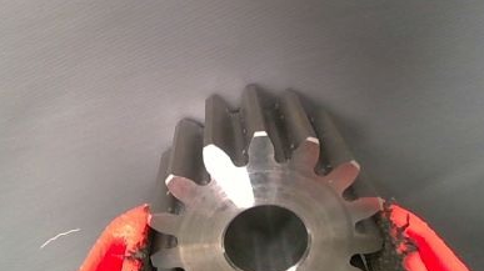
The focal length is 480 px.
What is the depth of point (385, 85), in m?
0.102
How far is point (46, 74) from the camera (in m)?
0.103
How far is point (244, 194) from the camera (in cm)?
8.1
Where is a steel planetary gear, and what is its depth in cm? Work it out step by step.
Location: (263, 225)
Endpoints: (165, 182), (381, 244)
Size in the image = √((381 - 165)² + (244 - 182)²) = 225 px
Actual size ≈ 3.9 cm
Depth = focal length × actual size / size in the image = 480 × 3.9 / 225 = 8.3 cm
